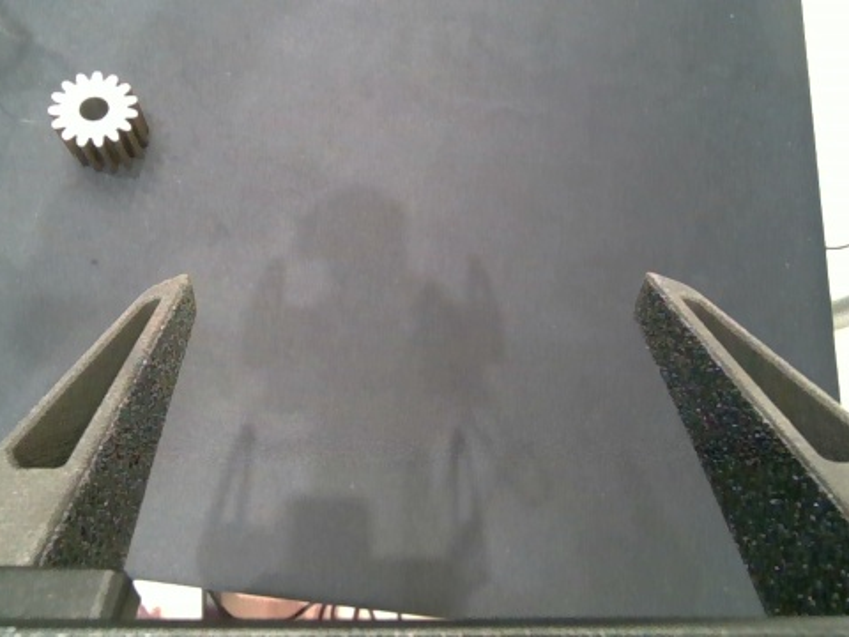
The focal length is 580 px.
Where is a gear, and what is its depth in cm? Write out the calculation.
Location: (98, 114)
Edges: (62, 141), (136, 104)
Span in the image = √((136 - 62)² + (141 - 104)²) = 83 px
Actual span ≈ 4.0 cm
Distance from the camera = focal length × actual span / span in the image = 580 × 4.0 / 83 = 28.0 cm
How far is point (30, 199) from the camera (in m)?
0.291
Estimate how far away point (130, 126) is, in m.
0.283
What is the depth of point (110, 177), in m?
0.298
